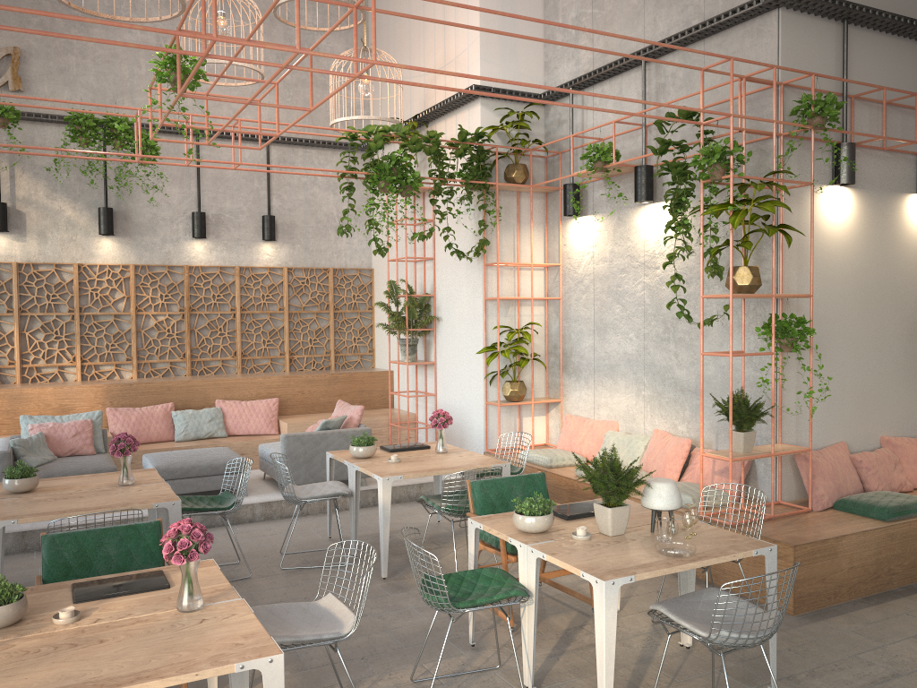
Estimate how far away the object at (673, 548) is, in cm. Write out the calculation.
Edges: (655, 547), (696, 549)
Actual size ≈ 22.3 cm
Size in pixels = √((696 - 655)² + (549 - 547)²) = 41 px
Focal length ≈ 790 px
Depth = focal length × actual size / size in pixels = 790 × 22.3 / 41 = 429.7 cm
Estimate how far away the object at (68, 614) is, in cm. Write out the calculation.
Edges: (52, 622), (80, 611)
Actual size ≈ 13.0 cm
Size in pixels = √((80 - 52)² + (622 - 611)²) = 30 px
Depth = focal length × actual size / size in pixels = 790 × 13.0 / 30 = 342.3 cm
